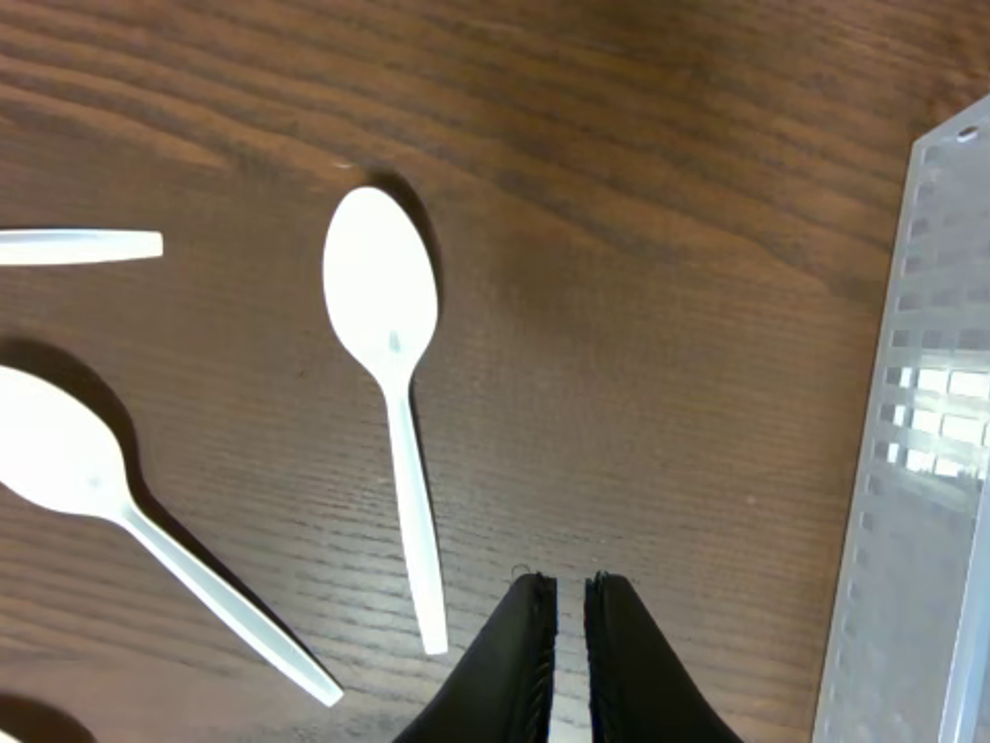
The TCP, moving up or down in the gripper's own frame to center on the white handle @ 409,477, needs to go 7.0 centimeters down.
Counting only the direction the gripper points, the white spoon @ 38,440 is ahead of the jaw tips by 11.9 centimeters.
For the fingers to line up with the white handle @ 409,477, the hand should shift 5.6 centimeters to the left.
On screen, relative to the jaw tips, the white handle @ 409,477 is higher.
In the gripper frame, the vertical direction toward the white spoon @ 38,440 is down.
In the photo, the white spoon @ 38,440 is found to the left of the gripper.
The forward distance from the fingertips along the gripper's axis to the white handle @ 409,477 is 13.2 centimeters.
